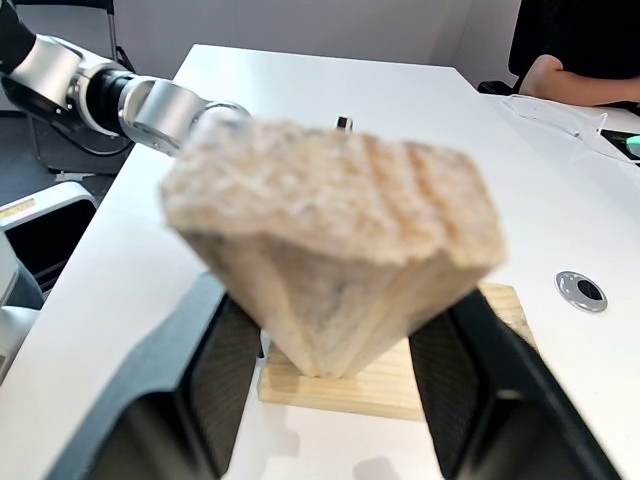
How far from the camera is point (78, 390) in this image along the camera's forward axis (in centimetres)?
22.5

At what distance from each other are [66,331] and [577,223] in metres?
0.570

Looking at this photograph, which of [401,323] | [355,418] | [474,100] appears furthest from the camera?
[474,100]

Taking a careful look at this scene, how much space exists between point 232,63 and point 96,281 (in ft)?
1.896

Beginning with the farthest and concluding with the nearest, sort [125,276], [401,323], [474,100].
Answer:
[474,100]
[125,276]
[401,323]

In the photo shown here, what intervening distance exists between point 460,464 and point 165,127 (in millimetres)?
286

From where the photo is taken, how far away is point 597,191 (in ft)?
1.449

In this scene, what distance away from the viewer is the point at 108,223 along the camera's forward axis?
1.105 ft

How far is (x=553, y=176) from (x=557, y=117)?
0.247 m

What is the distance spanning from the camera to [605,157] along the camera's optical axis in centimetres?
51.1

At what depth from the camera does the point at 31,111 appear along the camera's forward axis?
0.276 m

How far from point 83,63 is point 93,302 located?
0.714ft

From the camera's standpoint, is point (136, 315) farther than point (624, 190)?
No

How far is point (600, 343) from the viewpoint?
28.1 cm

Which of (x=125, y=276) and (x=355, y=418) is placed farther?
(x=125, y=276)

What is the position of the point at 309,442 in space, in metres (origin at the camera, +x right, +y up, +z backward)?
(-0.010, -0.132, -0.214)

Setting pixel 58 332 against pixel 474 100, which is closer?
pixel 58 332

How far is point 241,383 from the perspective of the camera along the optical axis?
7.2cm

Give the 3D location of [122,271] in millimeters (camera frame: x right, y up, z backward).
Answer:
(-197, -16, -297)

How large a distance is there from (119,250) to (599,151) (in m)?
0.741

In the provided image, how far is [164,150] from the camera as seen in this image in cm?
27.1

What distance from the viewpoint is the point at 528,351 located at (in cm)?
5.9

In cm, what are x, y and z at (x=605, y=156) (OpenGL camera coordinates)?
(47.8, 16.8, -51.1)
